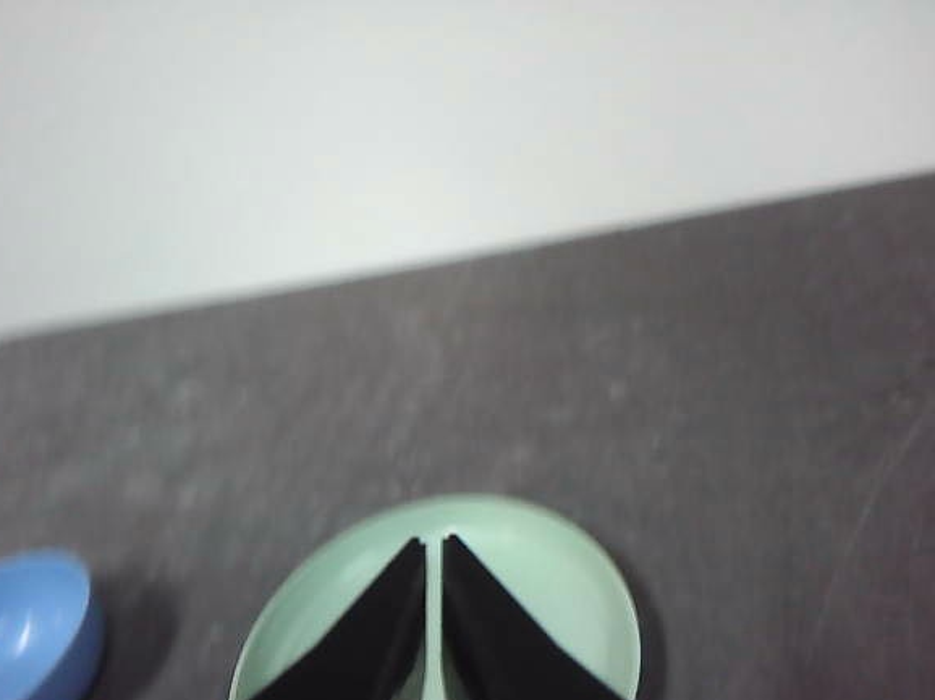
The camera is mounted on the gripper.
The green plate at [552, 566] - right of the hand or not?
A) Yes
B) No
A
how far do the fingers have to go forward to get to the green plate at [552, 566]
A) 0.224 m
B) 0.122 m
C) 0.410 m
A
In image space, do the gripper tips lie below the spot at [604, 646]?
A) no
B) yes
A
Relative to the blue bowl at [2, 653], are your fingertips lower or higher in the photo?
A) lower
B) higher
B
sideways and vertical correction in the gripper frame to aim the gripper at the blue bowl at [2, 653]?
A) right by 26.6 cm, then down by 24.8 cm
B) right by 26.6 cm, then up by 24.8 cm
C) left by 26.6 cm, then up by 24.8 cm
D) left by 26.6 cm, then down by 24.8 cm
D
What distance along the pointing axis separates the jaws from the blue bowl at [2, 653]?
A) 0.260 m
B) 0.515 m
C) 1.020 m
A
